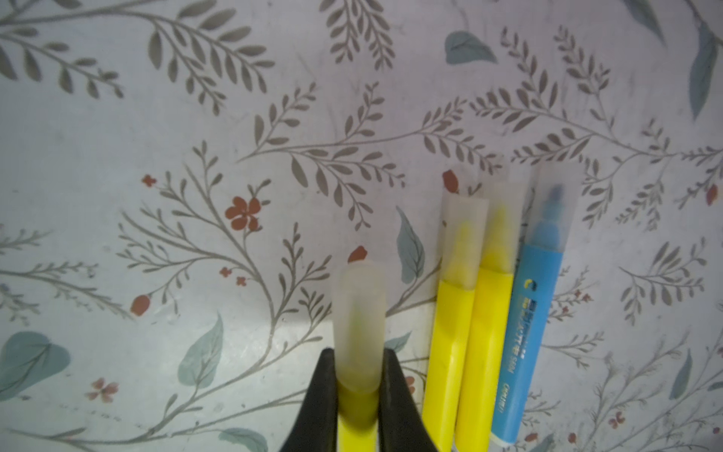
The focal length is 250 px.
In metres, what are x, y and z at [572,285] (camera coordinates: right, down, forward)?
(0.113, 0.032, 0.134)

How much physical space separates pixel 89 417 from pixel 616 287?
25.8 cm

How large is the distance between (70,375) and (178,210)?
0.075 m

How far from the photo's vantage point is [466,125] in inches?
4.19

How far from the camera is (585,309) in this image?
0.455ft

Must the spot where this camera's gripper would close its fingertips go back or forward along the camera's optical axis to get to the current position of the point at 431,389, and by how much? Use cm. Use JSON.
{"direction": "forward", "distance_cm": 2.5}

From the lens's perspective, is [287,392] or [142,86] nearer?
[142,86]

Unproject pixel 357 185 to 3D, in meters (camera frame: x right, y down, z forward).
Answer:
(0.000, -0.014, 0.103)

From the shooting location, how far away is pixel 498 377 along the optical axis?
119mm

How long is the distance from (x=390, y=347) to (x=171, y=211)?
0.107 meters

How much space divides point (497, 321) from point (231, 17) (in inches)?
5.93

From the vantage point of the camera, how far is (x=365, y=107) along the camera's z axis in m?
0.098

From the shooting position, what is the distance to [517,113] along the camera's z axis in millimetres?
110

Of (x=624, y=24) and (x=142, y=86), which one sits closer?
(x=142, y=86)

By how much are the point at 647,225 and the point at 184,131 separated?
22.3 cm

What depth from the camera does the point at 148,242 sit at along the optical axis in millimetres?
94

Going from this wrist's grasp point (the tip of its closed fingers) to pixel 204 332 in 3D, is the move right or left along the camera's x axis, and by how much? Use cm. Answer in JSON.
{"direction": "left", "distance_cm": 6.4}

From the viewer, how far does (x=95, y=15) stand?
79 mm

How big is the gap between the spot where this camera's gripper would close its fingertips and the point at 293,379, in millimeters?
40

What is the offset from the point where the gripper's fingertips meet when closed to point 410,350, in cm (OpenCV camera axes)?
(2.5, 0.8, 2.8)

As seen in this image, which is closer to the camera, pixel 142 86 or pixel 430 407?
pixel 142 86

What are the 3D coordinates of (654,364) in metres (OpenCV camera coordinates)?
(0.185, 0.084, 0.158)

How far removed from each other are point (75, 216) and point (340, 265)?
95mm

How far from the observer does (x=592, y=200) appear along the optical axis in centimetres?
12.5

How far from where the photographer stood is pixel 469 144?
108mm
